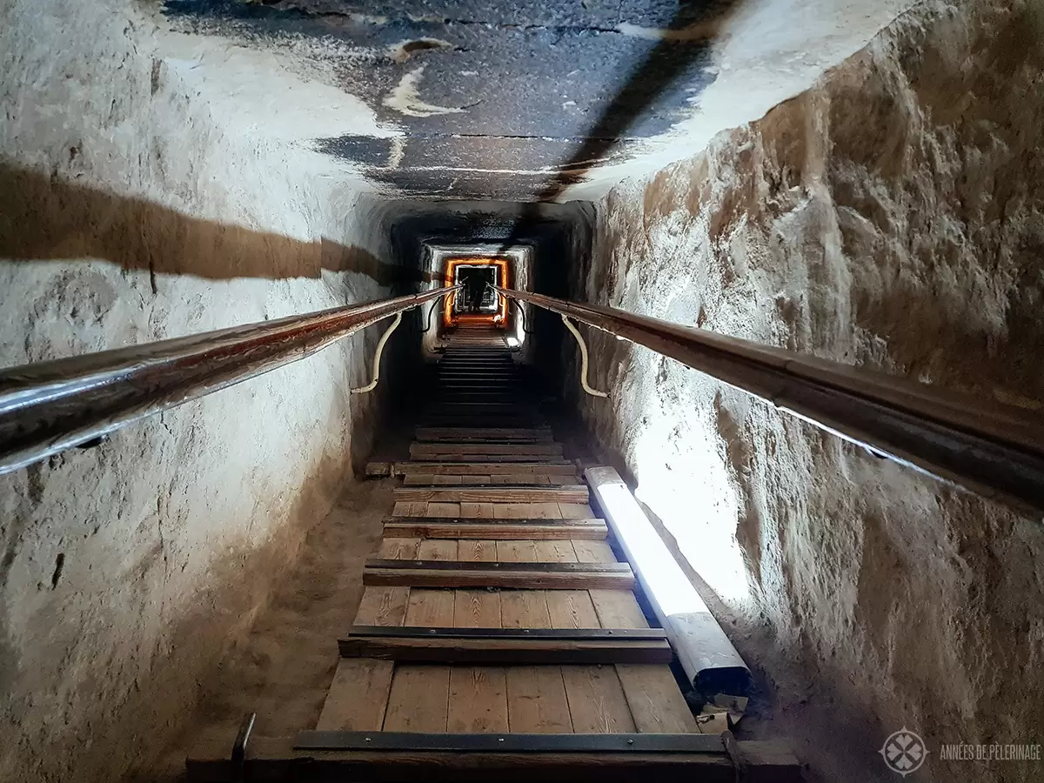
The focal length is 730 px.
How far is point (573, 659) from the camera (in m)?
1.539
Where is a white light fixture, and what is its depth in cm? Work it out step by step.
Location: (669, 592)
Edges: (594, 469), (734, 694)
Size in the image = sqrt((734 - 594)**2 + (694 - 469)**2) = 265 px
Physical size ~ 59.8 cm
Distance from the camera = focal length * physical size / size in the image = 730 * 59.8 / 265 = 164.7 cm
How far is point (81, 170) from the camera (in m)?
1.112
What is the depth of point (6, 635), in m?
0.985
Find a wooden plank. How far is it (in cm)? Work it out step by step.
Location: (507, 651)
Edges: (338, 644), (670, 653)
Size in the image = sqrt((670 - 338)**2 + (653 - 644)**2) = 332 px
Physical size ~ 69.8 cm
Distance from the camera = focal length * physical size / size in the image = 730 * 69.8 / 332 = 153.5 cm
